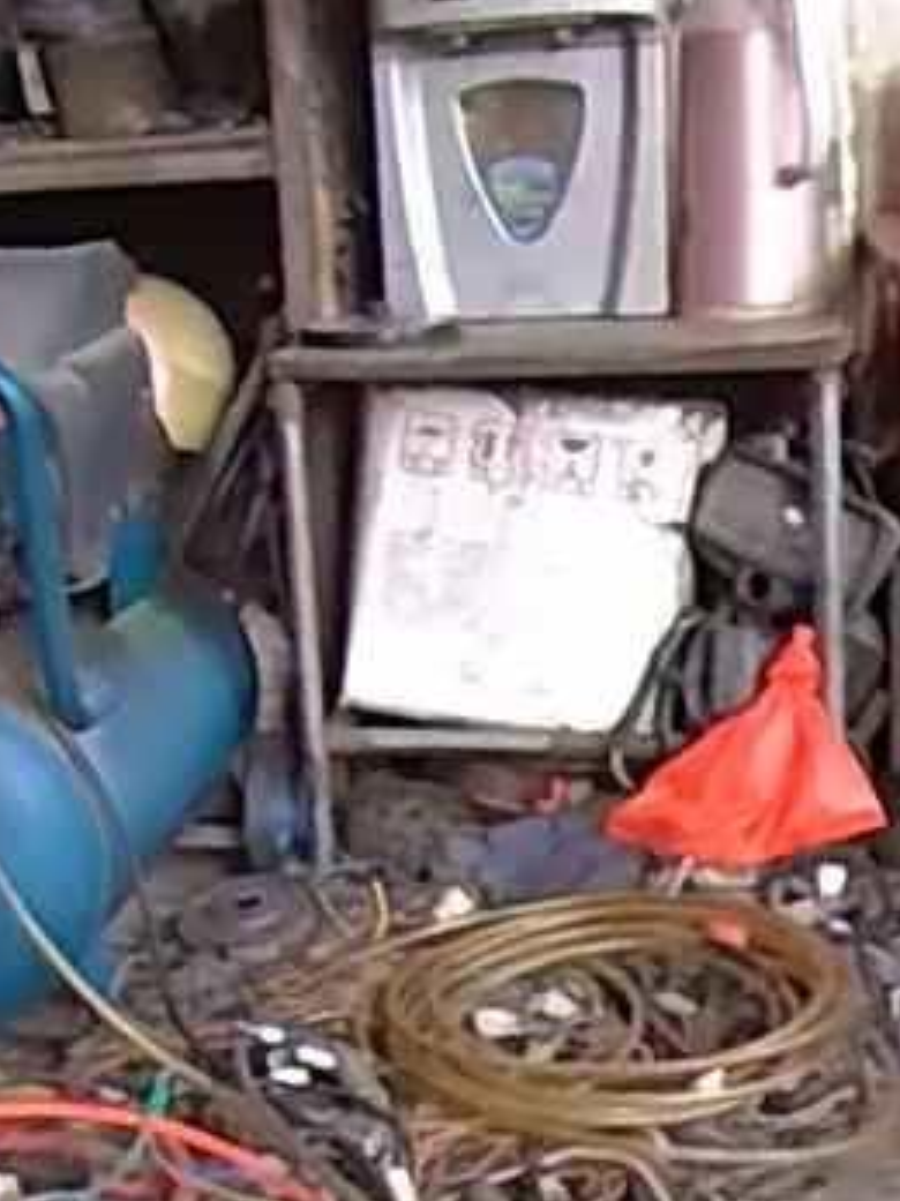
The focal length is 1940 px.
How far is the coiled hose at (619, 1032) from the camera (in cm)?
143.5
